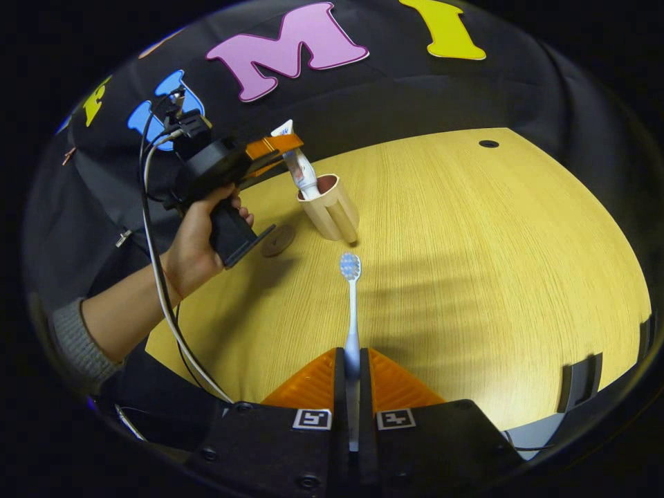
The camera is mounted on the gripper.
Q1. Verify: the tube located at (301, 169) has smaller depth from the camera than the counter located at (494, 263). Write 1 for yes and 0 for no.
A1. 0

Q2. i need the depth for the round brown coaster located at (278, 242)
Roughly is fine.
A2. Maybe 46 cm.

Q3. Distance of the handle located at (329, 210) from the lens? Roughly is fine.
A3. 29 cm.

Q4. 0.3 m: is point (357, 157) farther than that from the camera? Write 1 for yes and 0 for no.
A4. 1

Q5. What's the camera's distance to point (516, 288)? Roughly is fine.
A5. Roughly 18 cm from the viewpoint.

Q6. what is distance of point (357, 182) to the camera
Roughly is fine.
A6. 49 cm from the camera.

